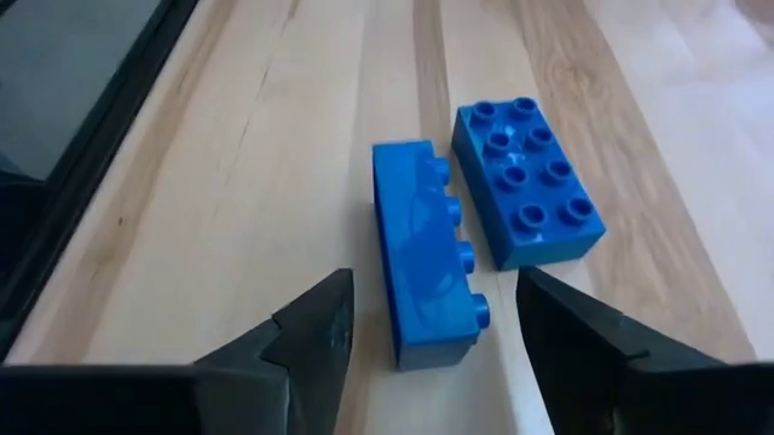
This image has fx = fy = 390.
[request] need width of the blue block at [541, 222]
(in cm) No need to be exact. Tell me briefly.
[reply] The width of the blue block at [541, 222] is 3 cm.
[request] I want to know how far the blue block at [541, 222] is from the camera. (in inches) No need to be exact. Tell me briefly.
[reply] Relative to the camera, the blue block at [541, 222] sits at a depth of 5 in.
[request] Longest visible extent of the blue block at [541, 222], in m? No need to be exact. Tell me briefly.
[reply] The estimated length of the blue block at [541, 222] is 0.06 m.
